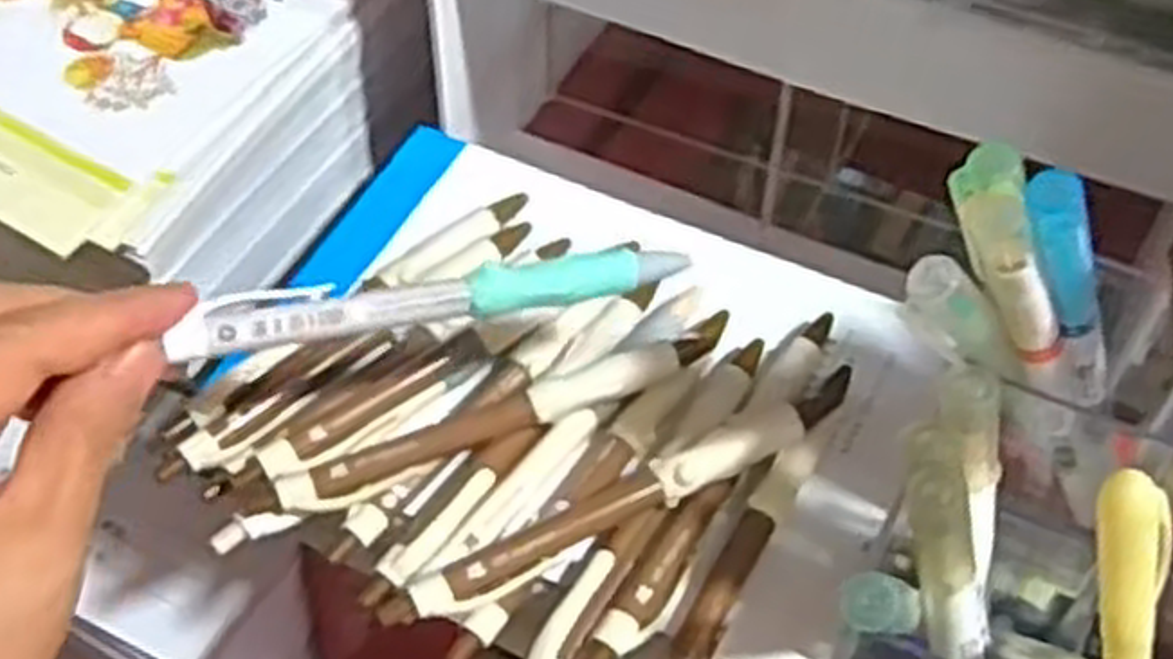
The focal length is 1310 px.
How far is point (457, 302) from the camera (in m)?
0.330
